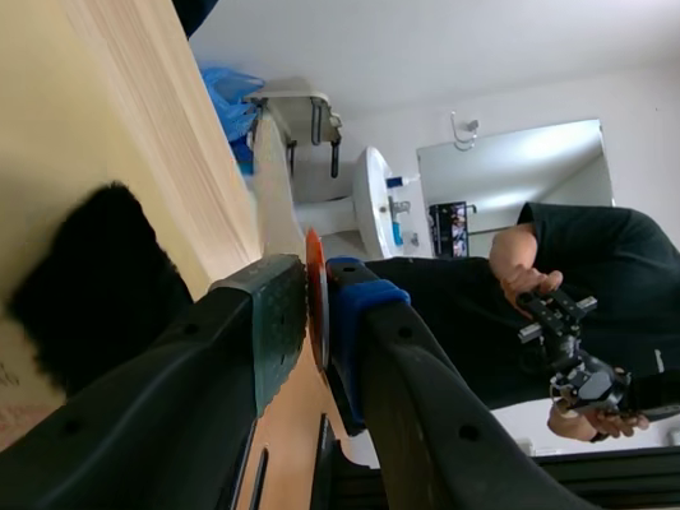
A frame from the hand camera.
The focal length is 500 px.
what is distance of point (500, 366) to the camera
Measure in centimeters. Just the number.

98

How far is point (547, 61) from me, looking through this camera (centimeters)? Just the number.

211

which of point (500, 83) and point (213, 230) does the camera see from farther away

point (500, 83)

